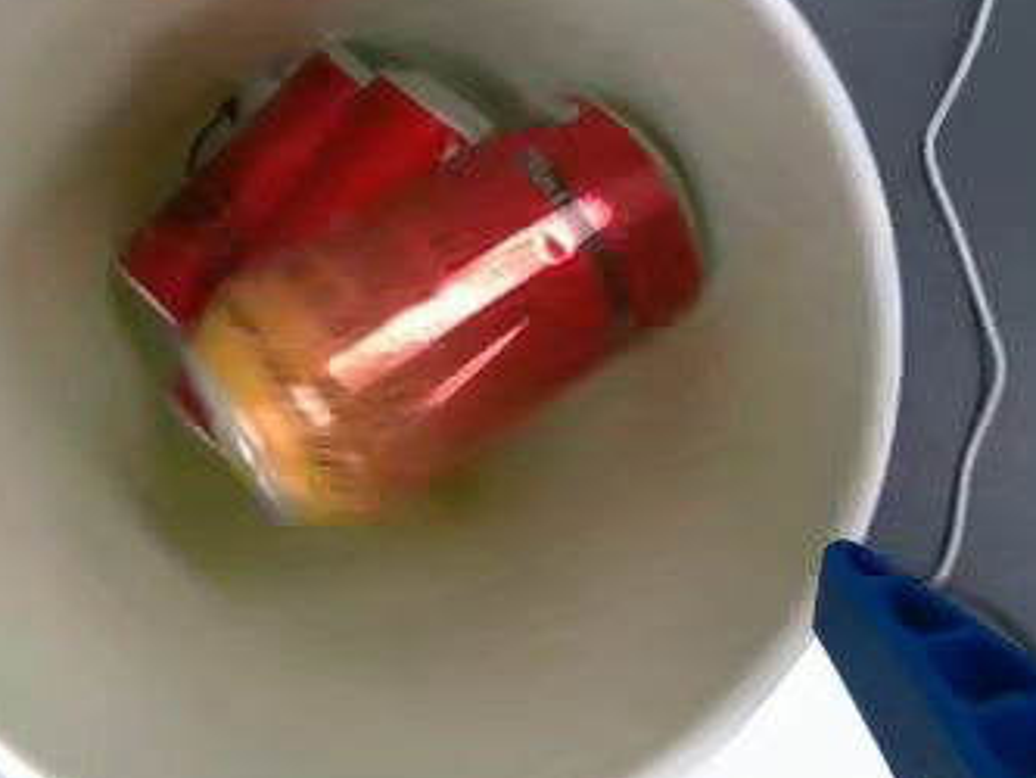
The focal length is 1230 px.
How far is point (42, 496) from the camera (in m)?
0.305
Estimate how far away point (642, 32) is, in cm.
27.3
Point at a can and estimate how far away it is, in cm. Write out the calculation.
Location: (222, 210)
Edges: (146, 298), (344, 51)
Span in the image = √((344 - 146)² + (298 - 51)²) = 317 px
Actual span ≈ 10.5 cm
Distance = focal length · actual span / span in the image = 1230 · 10.5 / 317 = 40.7 cm
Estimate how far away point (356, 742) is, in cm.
27.0
